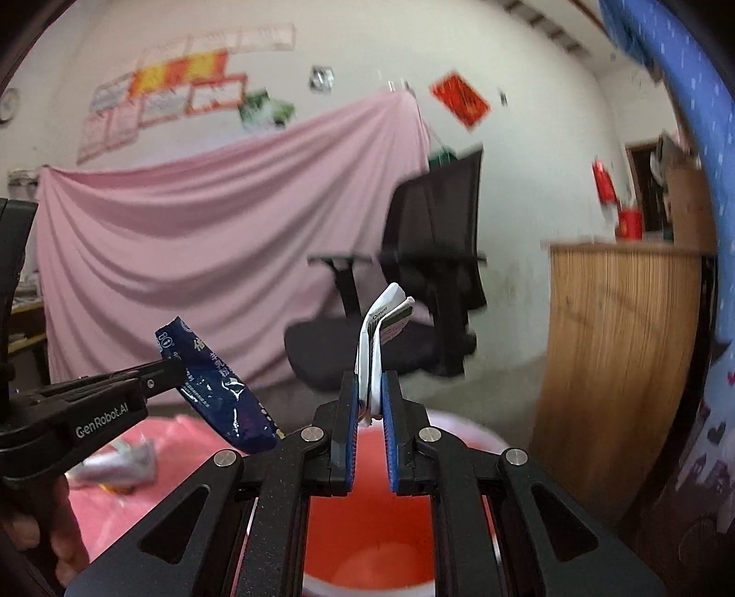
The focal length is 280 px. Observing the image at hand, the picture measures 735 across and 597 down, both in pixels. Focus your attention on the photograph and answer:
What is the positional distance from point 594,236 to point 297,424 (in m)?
2.546

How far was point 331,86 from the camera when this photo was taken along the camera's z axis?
3.350ft

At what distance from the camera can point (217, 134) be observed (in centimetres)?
91.0

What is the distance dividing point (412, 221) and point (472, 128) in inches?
36.15

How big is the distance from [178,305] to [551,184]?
2242 mm

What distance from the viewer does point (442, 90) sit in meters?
1.183

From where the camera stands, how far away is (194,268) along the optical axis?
902 millimetres

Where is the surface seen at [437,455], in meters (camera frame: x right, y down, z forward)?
(0.020, 0.042, 0.070)

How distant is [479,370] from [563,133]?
2.007 metres

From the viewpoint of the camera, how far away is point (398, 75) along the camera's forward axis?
3.613 feet

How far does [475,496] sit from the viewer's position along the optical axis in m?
0.053

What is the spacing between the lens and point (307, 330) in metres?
0.777

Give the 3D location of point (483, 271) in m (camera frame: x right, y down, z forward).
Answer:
(0.608, -0.182, 1.361)

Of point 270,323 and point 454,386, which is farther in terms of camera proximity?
point 454,386

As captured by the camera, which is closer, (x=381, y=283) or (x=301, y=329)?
(x=301, y=329)

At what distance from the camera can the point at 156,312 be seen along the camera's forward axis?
873 millimetres

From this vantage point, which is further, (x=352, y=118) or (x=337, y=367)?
(x=352, y=118)

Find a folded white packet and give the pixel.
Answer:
(379, 335)
